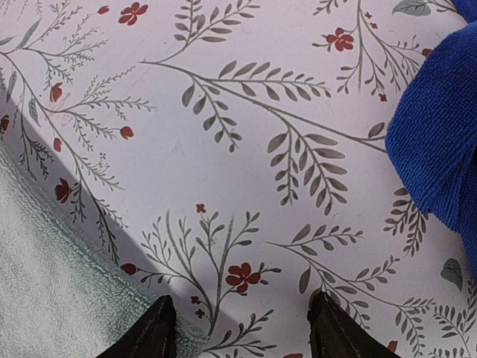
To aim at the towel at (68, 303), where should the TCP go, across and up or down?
3.4 in to the left, 0.4 in down

